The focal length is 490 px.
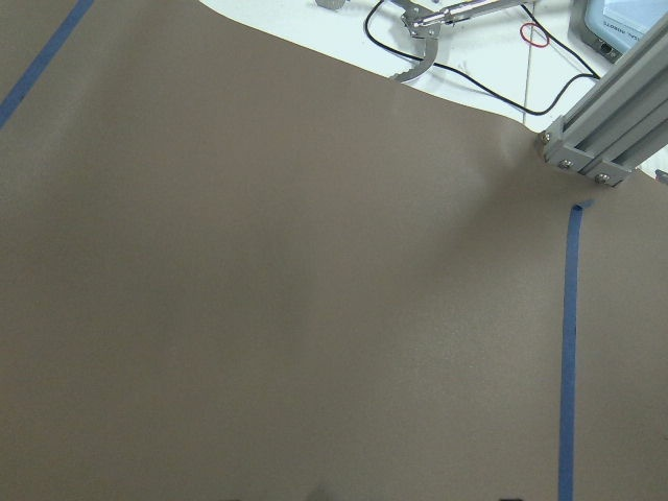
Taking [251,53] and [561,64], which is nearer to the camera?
[251,53]

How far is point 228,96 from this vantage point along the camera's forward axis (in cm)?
34.9

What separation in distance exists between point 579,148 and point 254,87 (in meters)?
0.250

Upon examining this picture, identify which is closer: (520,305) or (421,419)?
(421,419)

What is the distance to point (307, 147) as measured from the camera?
34.7 cm

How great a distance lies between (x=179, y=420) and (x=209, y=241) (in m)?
0.106

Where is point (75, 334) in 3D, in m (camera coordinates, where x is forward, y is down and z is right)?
(0.263, 0.044, -0.140)

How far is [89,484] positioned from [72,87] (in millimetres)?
247

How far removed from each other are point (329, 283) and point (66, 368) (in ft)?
0.503

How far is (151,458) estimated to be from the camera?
24.7 cm

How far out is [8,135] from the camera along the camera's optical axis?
0.984ft

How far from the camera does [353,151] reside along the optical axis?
354 mm

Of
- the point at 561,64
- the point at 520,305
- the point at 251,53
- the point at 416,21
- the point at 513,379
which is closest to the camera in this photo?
the point at 513,379

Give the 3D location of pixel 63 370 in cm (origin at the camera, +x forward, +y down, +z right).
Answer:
(25.4, 6.1, -14.2)

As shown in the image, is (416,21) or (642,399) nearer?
(642,399)

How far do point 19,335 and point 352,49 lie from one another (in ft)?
1.431

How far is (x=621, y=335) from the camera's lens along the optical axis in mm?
342

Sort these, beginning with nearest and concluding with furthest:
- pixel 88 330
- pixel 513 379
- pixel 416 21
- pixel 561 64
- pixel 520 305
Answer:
pixel 88 330, pixel 513 379, pixel 520 305, pixel 416 21, pixel 561 64

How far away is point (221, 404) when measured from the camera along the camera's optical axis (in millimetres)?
264

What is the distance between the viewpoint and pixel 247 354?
27.9 cm

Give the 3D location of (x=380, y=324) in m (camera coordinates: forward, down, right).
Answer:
(0.304, 0.044, 0.029)

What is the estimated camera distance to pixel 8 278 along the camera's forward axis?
0.266 metres

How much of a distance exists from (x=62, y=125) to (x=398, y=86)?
245 mm
